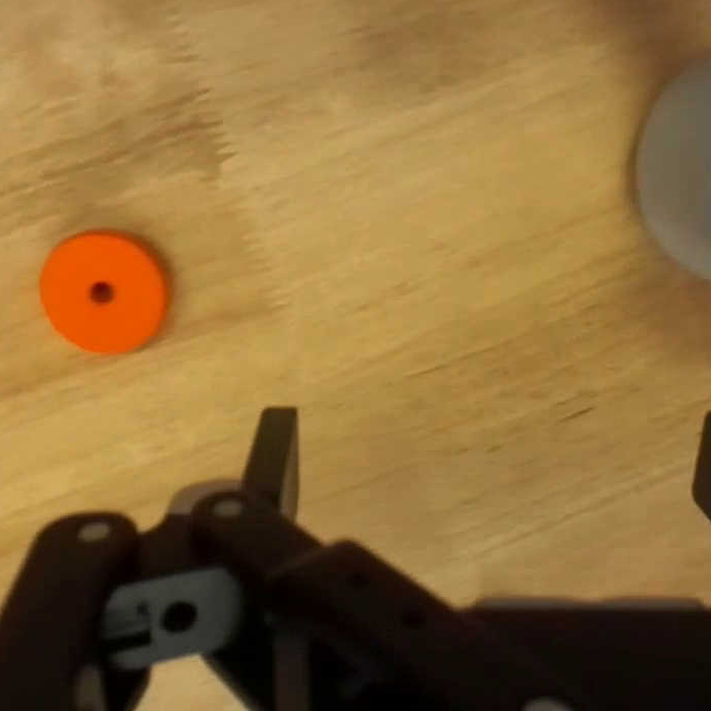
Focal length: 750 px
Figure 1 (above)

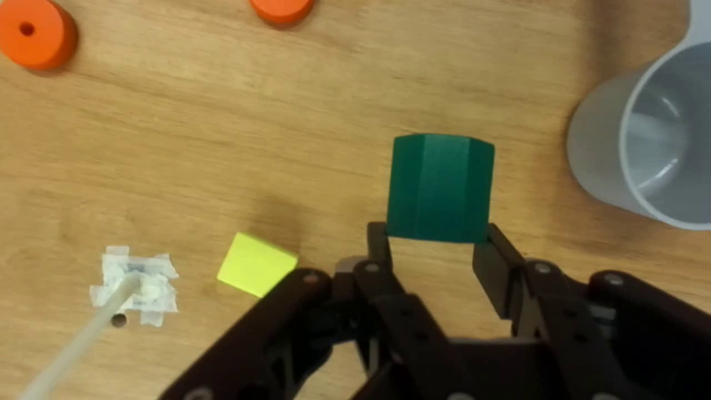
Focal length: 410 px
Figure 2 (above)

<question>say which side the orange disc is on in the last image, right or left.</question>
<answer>left</answer>
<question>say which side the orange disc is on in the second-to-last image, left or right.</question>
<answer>left</answer>
